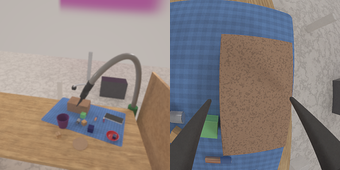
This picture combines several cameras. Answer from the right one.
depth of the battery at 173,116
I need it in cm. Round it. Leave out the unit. 16
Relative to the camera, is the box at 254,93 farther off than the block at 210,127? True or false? false
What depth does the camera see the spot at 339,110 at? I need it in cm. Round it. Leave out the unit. 130
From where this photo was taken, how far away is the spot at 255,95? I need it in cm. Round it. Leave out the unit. 14
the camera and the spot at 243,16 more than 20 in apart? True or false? false
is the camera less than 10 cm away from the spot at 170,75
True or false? false
